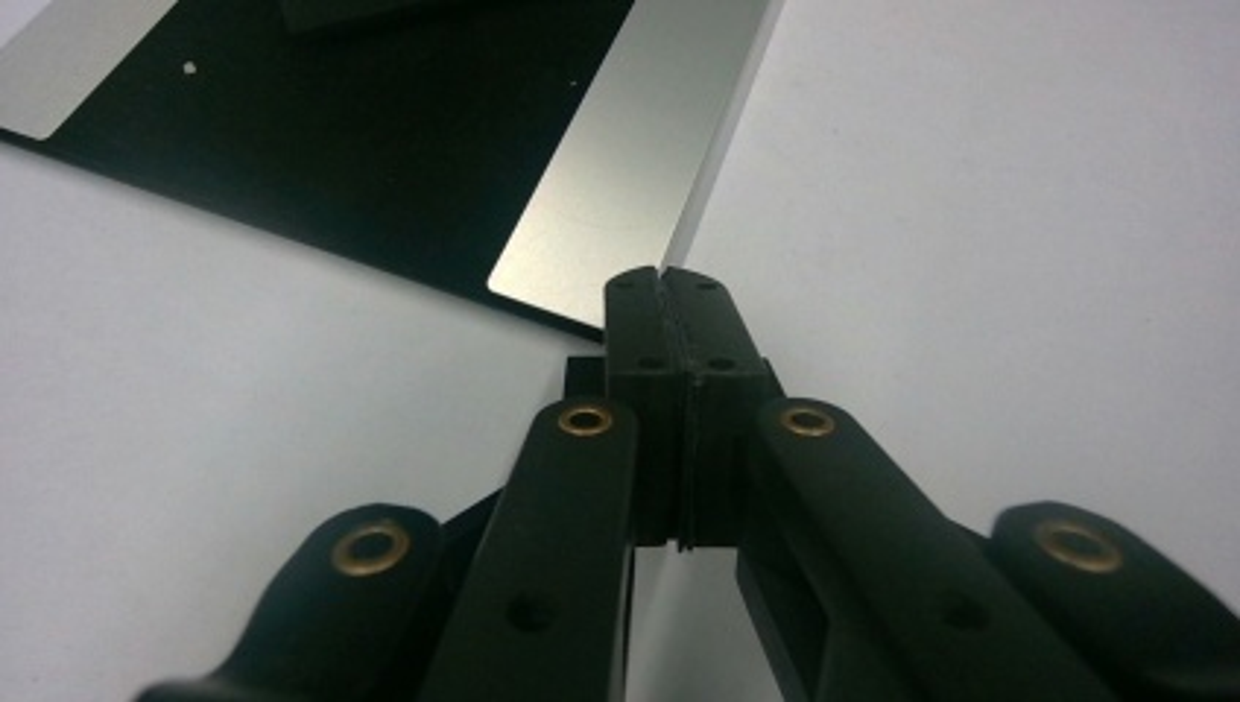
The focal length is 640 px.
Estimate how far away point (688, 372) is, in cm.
7.8
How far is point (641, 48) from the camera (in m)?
0.151
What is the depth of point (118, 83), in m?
0.145
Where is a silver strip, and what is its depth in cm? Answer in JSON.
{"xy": [609, 220], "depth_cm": 13.0}
